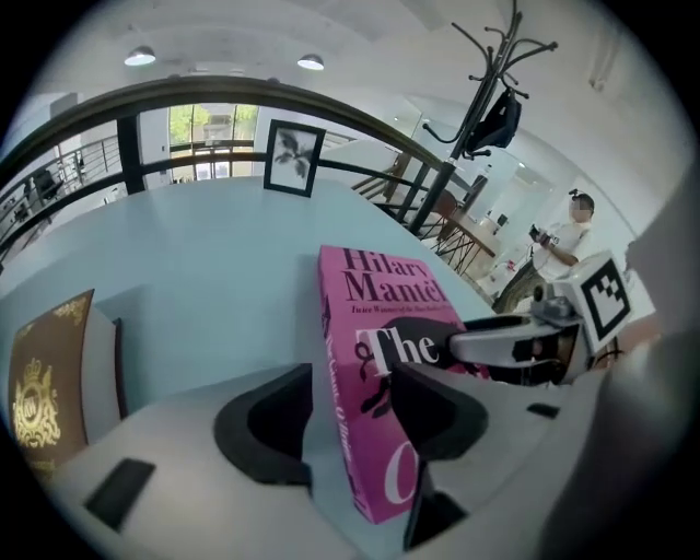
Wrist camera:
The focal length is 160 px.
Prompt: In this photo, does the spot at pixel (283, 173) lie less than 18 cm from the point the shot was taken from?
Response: No

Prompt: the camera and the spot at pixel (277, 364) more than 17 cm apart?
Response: No

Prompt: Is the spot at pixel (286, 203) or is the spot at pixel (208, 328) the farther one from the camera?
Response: spot at pixel (286, 203)

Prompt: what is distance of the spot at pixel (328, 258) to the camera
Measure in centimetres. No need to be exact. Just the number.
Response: 18

